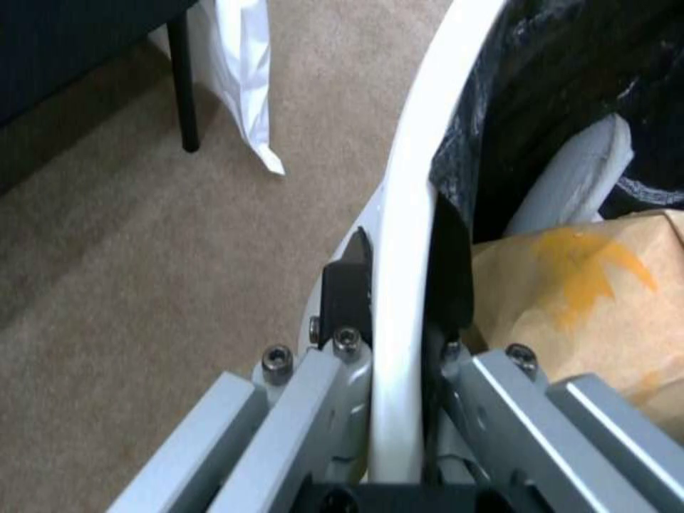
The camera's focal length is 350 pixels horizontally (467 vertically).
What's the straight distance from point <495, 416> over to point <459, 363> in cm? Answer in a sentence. Point <459, 363> lies at a distance from point <495, 416> of about 1.9 centimetres.
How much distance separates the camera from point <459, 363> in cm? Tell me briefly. The camera is separated from point <459, 363> by 10.0 centimetres.
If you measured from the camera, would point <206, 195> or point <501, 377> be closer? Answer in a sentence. Comparing point <206, 195> and point <501, 377>, the smaller distance from the camera belongs to point <501, 377>.
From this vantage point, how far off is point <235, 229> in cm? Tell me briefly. From the lens, point <235, 229> is about 52.3 centimetres away.
